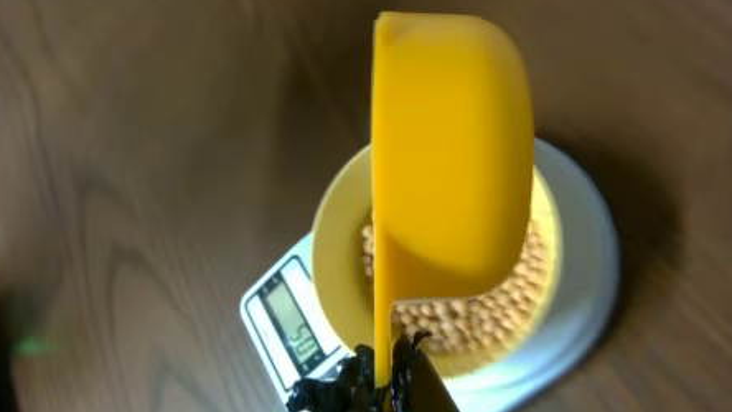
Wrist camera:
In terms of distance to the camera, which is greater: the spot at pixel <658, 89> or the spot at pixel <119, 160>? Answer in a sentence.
That's the spot at pixel <119, 160>.
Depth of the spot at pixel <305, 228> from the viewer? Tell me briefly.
Close to 37.2 centimeters.
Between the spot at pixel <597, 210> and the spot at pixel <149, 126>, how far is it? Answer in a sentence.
They're about 37.8 centimeters apart.
